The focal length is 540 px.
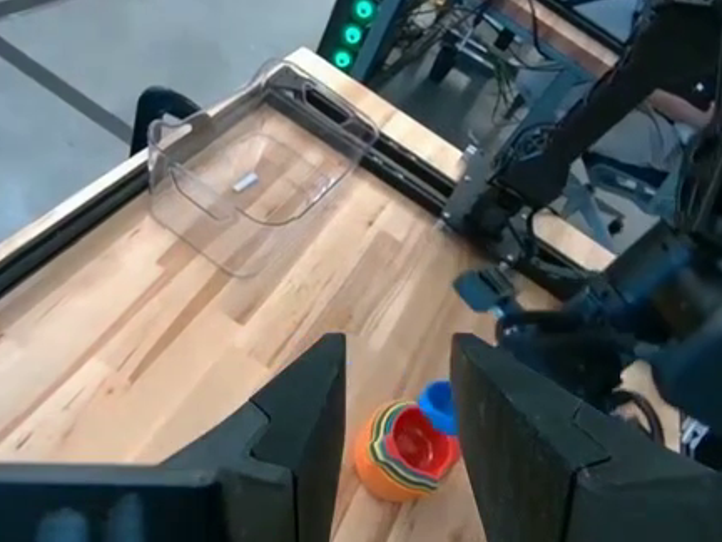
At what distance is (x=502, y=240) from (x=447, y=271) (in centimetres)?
10.4

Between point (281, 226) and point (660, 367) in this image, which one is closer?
point (660, 367)

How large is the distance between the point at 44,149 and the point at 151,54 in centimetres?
65.9

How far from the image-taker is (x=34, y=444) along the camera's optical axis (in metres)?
0.421

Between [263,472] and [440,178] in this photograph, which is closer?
[263,472]

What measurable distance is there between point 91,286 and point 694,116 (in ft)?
6.129

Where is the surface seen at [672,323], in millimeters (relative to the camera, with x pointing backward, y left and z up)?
(-280, -161, -27)

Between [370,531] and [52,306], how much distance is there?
0.352 meters

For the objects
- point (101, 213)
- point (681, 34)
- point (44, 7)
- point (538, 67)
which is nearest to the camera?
point (681, 34)

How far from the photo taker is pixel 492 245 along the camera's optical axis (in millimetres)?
774

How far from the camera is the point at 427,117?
7.787 ft

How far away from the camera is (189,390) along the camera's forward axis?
49.6 cm

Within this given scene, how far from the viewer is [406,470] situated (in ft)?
1.520

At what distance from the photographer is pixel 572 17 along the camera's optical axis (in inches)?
61.60

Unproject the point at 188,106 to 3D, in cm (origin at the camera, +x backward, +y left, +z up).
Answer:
(-64.9, 20.9, 19.9)

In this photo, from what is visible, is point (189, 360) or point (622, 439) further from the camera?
point (189, 360)

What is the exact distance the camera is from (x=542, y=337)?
1.184ft

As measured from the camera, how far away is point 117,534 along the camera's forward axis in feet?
0.119

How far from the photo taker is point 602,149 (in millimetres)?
2022

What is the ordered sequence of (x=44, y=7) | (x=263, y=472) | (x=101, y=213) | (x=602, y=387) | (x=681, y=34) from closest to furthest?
1. (x=263, y=472)
2. (x=602, y=387)
3. (x=681, y=34)
4. (x=101, y=213)
5. (x=44, y=7)

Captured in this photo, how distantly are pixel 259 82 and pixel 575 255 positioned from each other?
0.553 m

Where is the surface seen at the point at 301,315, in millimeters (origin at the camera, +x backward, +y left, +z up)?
(-594, 65, -48)

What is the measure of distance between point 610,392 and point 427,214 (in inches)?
19.19
